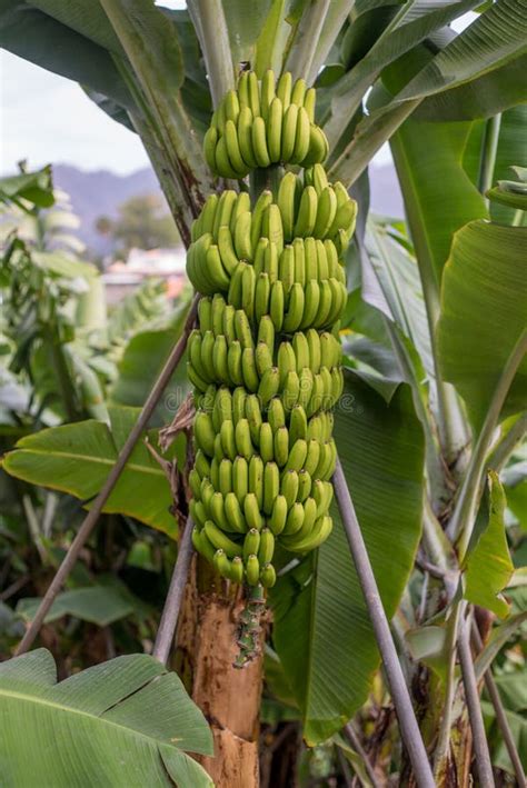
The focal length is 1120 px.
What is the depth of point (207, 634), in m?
2.365
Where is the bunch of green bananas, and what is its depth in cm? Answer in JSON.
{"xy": [267, 347], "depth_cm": 209.6}
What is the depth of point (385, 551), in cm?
258.9
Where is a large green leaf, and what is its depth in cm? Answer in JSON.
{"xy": [331, 579], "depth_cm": 263.8}
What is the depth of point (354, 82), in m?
2.400
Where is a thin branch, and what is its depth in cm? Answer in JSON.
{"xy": [109, 482], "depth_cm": 248.9}
